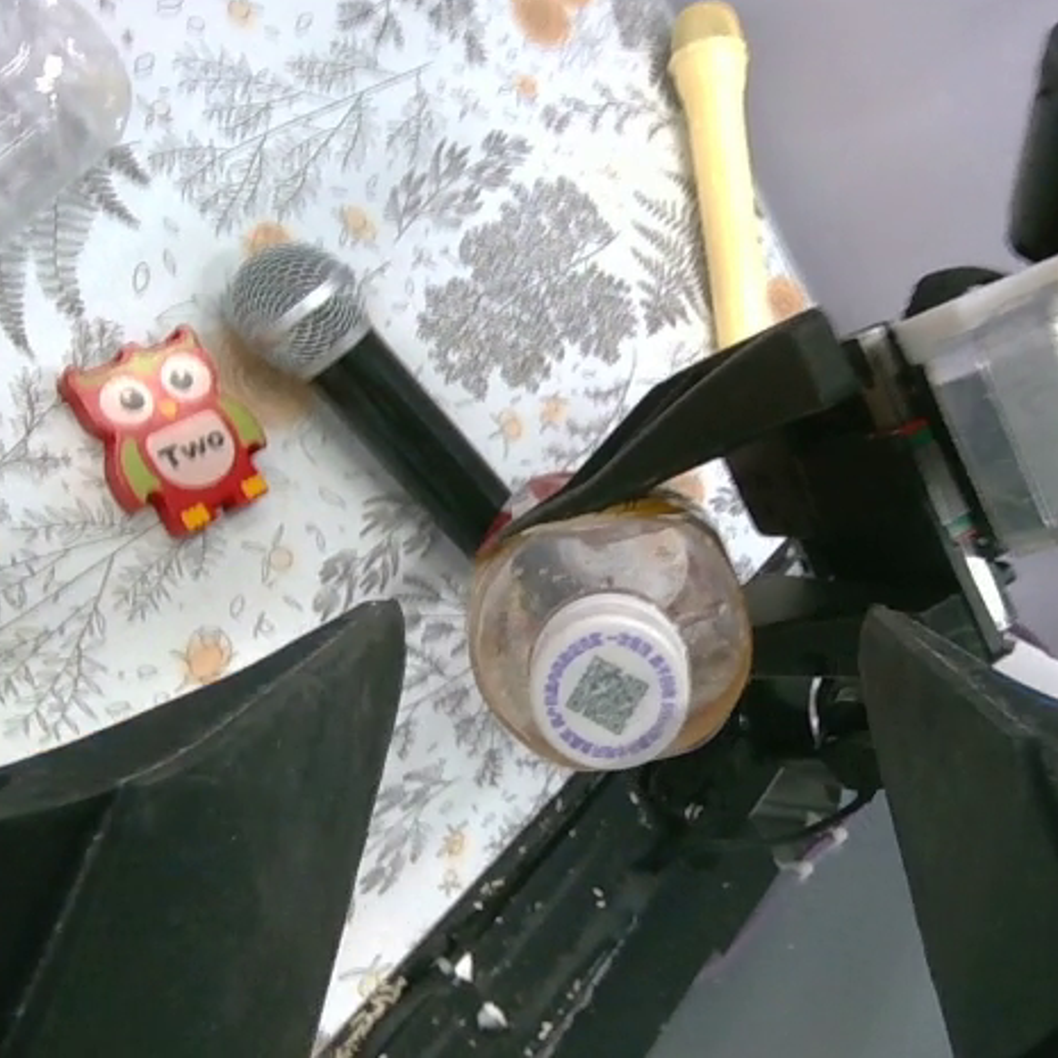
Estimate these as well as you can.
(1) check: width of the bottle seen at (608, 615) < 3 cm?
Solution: No
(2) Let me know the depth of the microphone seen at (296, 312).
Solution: ~33.4 cm
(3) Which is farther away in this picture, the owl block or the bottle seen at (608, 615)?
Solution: The owl block
